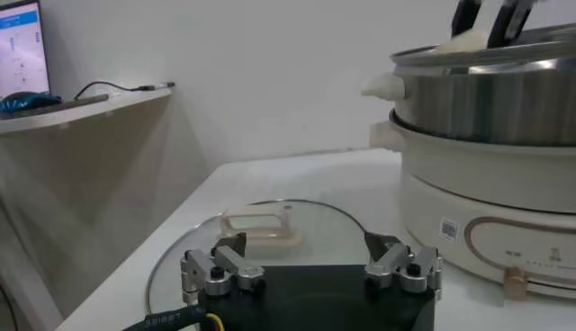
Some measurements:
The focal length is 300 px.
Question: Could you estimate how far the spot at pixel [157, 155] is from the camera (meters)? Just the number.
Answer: 0.797

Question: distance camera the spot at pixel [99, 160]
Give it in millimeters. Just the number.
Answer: 832

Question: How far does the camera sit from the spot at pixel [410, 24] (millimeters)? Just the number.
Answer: 593

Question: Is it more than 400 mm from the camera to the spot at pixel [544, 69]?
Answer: No

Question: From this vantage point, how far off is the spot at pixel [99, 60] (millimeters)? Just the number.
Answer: 732

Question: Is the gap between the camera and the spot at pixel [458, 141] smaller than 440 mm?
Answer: Yes

